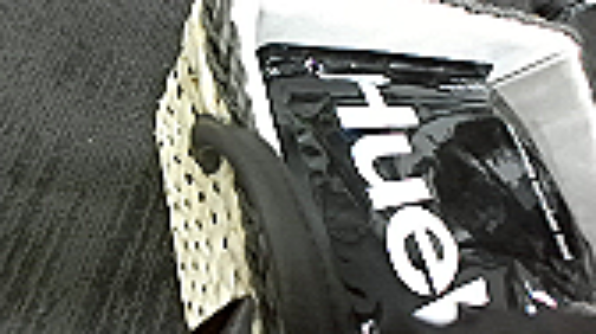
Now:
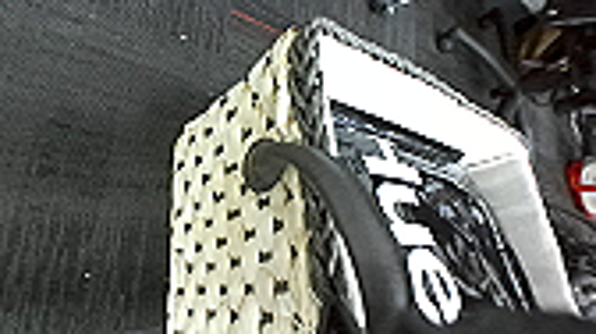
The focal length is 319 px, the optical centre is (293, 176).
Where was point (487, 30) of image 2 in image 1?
out of view
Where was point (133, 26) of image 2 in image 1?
out of view
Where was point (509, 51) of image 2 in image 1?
out of view
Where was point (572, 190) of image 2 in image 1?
out of view
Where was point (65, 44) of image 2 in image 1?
out of view
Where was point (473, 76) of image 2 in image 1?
out of view
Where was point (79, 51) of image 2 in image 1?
out of view
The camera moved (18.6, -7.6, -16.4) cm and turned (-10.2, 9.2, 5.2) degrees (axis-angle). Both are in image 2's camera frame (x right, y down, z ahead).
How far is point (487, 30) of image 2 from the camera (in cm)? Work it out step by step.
Same point in image 1: out of view, so can't triangulate
Estimated depth ~ 134.6 cm
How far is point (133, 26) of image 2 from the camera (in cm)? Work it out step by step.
Same point in image 1: out of view, so can't triangulate
Estimated depth ~ 50.8 cm
